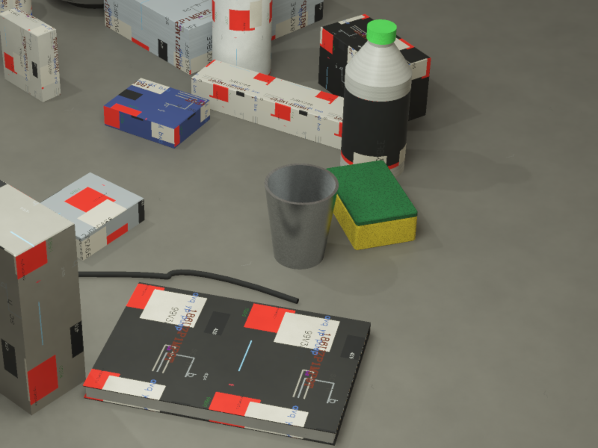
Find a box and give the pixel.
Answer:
(30,54)

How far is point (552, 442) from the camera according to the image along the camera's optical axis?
123.5cm

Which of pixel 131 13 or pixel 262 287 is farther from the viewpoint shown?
pixel 131 13

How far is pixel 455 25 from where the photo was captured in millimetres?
1850

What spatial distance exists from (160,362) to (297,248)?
7.79 inches

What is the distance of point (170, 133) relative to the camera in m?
1.58

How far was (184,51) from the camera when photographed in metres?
1.72

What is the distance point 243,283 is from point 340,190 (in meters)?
0.15

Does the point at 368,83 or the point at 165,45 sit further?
the point at 165,45

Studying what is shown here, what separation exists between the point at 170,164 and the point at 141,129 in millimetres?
64

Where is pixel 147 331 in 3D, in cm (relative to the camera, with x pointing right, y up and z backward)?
(-13.6, -9.7, -131.6)

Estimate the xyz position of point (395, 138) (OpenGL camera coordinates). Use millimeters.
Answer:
(100, 89, -1526)

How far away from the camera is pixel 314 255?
4.645ft

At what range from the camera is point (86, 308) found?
4.474 ft

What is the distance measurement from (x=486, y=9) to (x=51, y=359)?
0.89 metres

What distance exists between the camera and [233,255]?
143.8 centimetres

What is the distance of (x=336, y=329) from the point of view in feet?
4.35

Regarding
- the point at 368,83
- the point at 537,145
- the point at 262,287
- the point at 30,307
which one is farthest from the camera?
the point at 537,145
